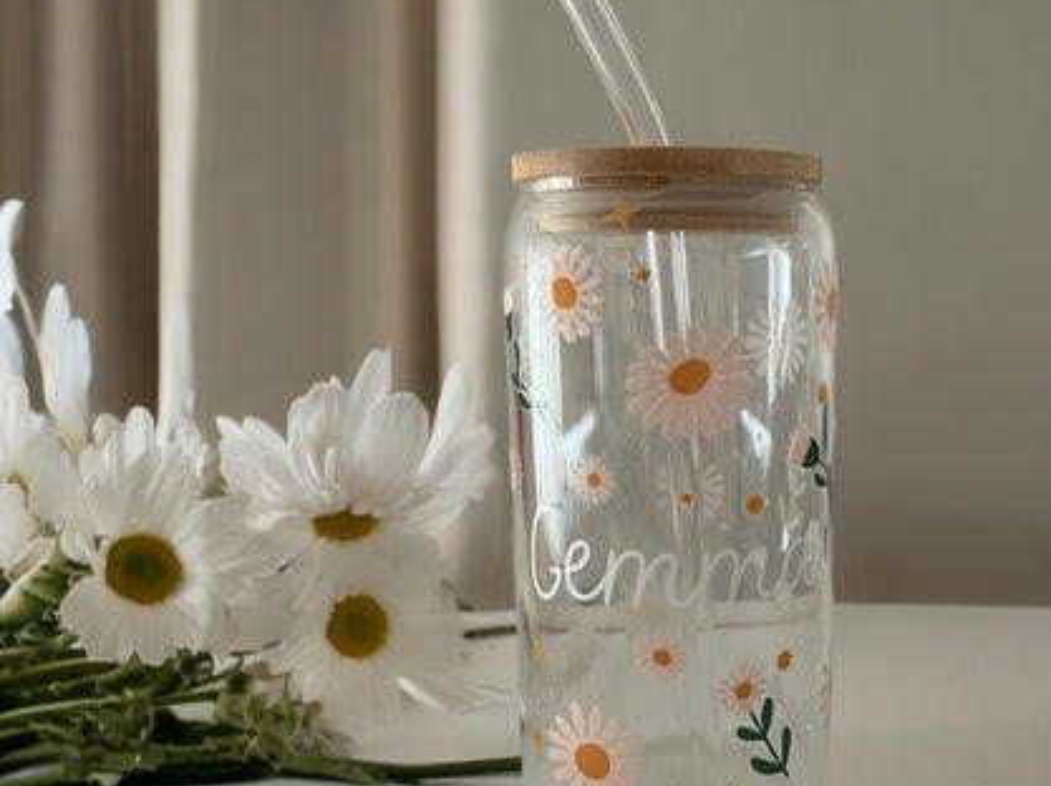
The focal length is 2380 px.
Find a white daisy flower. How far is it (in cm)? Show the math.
Position in the image: (356, 464)
Edges: (230, 487), (490, 439)
Span in the image = √((490 − 230)² + (487 − 439)²) = 264 px
Actual span ≈ 5.3 cm
Distance from the camera = focal length × actual span / span in the image = 2380 × 5.3 / 264 = 47.8 cm
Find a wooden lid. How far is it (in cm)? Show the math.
Position in the image: (666, 165)
Edges: (515, 165), (820, 165)
Span in the image = 820 − 515 = 305 px
Actual span ≈ 5.7 cm
Distance from the camera = focal length × actual span / span in the image = 2380 × 5.7 / 305 = 44.5 cm
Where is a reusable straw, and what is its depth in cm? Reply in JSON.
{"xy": [638, 132], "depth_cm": 49.9}
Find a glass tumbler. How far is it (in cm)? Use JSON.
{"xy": [671, 495], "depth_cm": 46.6}
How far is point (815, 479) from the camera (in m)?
0.479
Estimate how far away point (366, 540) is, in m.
0.481
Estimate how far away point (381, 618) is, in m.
0.487
